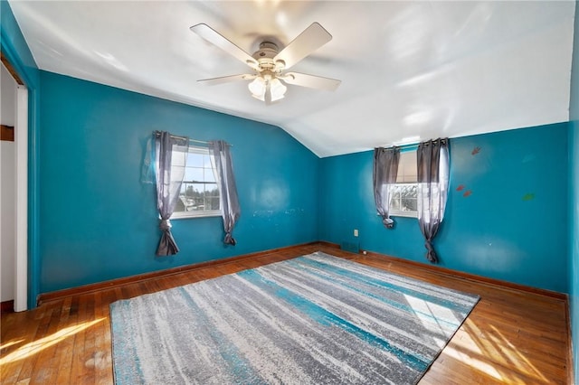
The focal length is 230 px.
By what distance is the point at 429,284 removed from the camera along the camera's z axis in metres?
2.91

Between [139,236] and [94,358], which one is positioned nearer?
[94,358]

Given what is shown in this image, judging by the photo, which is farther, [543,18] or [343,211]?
[343,211]

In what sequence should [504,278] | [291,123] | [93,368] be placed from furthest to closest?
[291,123]
[504,278]
[93,368]

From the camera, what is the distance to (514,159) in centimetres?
283

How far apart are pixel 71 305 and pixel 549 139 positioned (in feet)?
18.1

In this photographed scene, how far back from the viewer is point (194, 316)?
211 cm

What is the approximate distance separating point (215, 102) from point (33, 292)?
2.86 m

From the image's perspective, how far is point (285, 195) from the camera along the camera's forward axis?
15.1 ft

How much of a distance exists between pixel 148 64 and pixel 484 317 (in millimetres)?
4077

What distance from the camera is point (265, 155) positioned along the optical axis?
14.0 feet

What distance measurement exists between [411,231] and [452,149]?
1.39 metres

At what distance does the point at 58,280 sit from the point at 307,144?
13.9ft

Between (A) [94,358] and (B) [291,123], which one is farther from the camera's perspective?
(B) [291,123]

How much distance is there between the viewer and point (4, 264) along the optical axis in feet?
7.09

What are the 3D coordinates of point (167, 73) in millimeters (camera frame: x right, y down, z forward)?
(-1301, -1272, 2438)

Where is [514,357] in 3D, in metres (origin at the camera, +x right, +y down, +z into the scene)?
(1.61, 1.19, 1.64)

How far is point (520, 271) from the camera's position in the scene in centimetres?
275

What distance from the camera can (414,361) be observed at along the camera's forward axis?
1.56 metres

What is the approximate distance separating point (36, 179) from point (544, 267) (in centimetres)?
553

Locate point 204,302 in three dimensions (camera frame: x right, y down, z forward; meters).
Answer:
(-0.89, 1.15, 2.38)

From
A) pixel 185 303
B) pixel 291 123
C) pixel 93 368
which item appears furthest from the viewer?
pixel 291 123

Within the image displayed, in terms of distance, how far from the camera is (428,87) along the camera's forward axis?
2.54m
